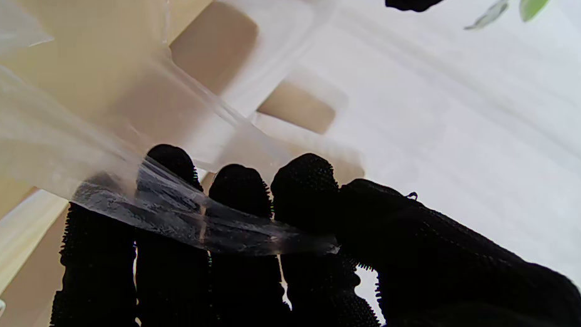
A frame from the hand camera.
I want to know how far pixel (x=56, y=79) is from the camera.

34.2 cm

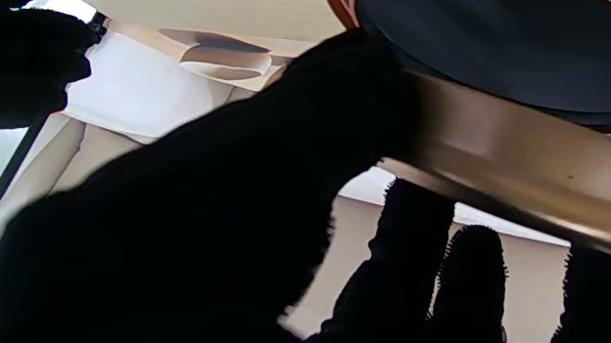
I want to know how far pixel (x=540, y=77) is from the camera.

13.0 cm

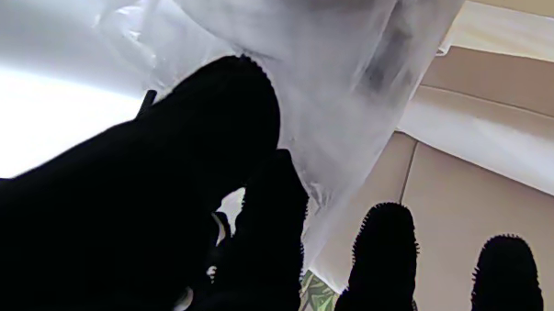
I want to know how far pixel (x=437, y=232) is from the camera.

60.2 cm

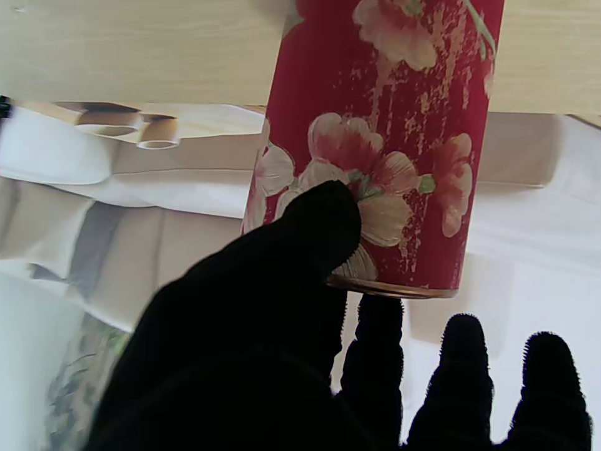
I want to know how far pixel (x=413, y=365) is from the camera.

41.7 cm

